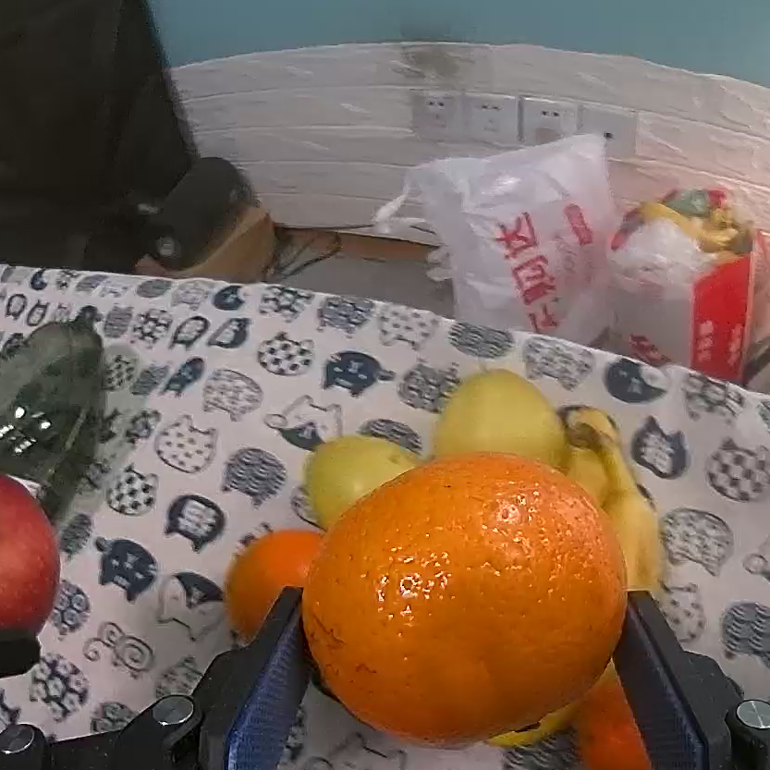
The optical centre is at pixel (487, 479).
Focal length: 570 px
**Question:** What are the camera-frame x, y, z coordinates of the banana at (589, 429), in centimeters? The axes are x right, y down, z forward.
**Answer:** (6.2, -1.5, 27.9)

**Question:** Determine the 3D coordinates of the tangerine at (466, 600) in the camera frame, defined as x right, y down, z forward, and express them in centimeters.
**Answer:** (0.0, 2.2, 8.8)

